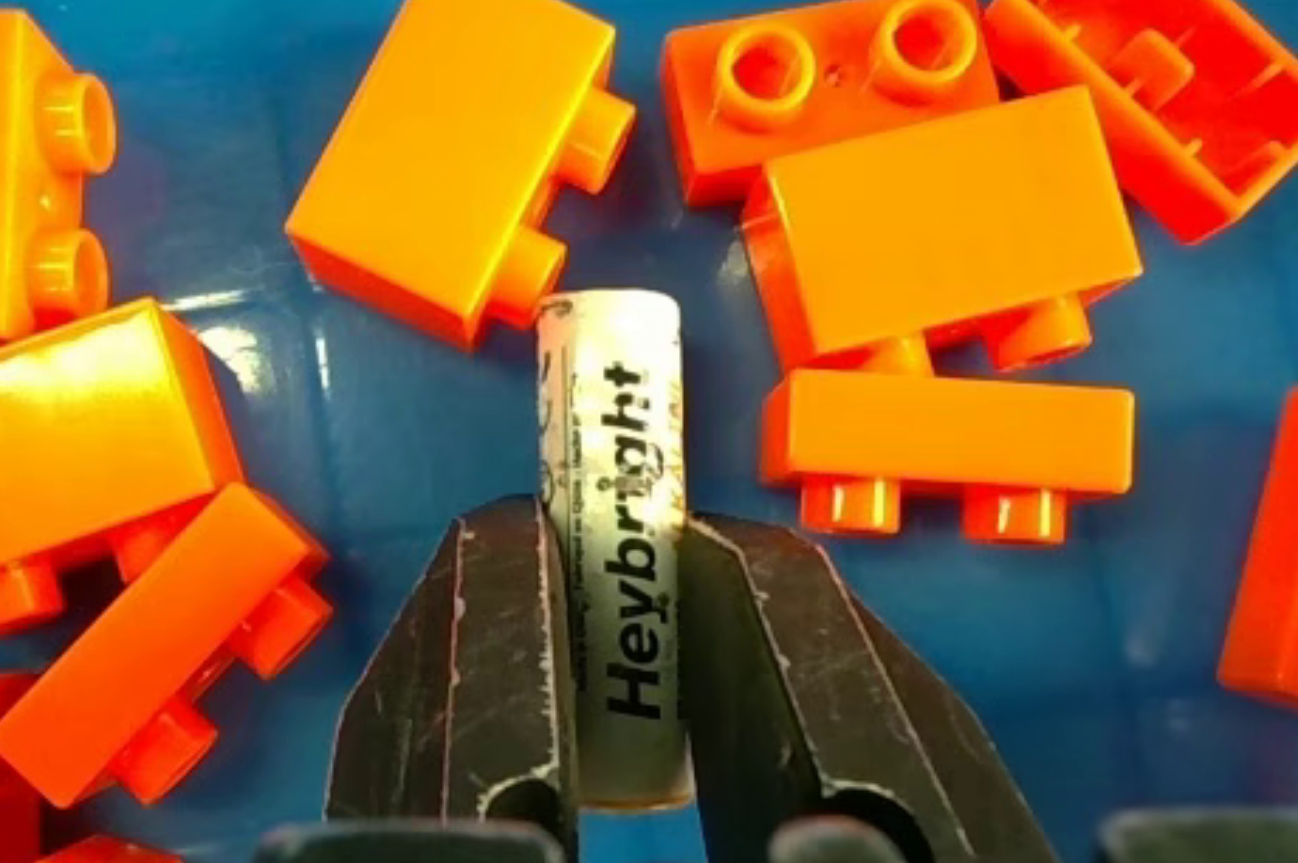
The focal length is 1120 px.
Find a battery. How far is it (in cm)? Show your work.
Pixel: (608, 345)
Opposite edges: (608, 289), (618, 807)
Apparent size = √((618 − 608)² + (807 − 289)²) = 518 px
Real size ≈ 4.8 cm
Distance from the camera = focal length × real size / apparent size = 1120 × 4.8 / 518 = 10.4 cm
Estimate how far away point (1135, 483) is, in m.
0.111
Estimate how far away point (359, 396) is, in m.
0.109
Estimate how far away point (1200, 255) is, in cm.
11.4
